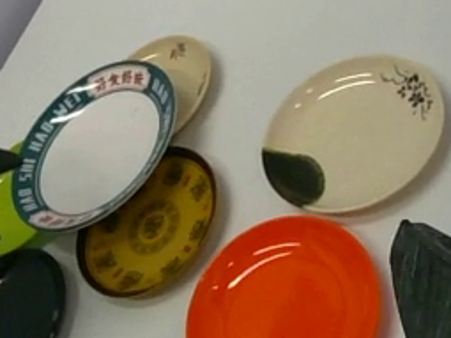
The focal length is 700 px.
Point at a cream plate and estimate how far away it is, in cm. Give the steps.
Pixel: (351, 138)
Edge pixels: (267, 177), (440, 91)
Span in pixels = sqrt((440 - 267)^2 + (177 - 91)^2) = 193 px
True span: about 15.0 cm
Depth = focal length * true span / span in pixels = 700 * 15.0 / 193 = 54.4 cm
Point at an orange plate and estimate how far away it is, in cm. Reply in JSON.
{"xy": [283, 315], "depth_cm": 50.1}
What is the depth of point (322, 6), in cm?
67.1
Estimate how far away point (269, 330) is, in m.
0.50
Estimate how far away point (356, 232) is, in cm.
51.1
